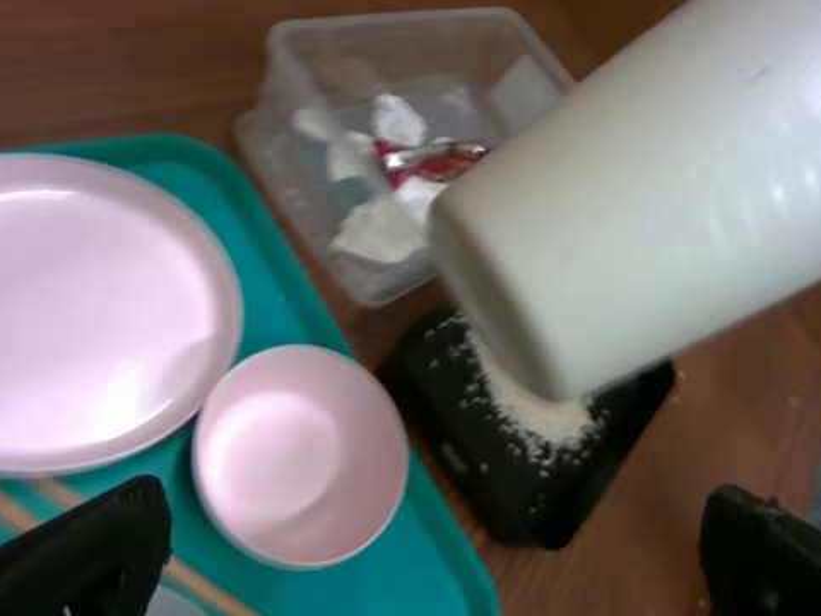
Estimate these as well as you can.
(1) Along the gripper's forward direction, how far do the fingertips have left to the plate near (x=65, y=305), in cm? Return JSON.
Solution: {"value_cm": 20.9}
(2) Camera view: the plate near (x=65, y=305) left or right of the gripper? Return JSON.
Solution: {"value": "left"}
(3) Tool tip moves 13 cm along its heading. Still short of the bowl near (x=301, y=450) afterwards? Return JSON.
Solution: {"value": true}
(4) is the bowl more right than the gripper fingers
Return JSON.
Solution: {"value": false}
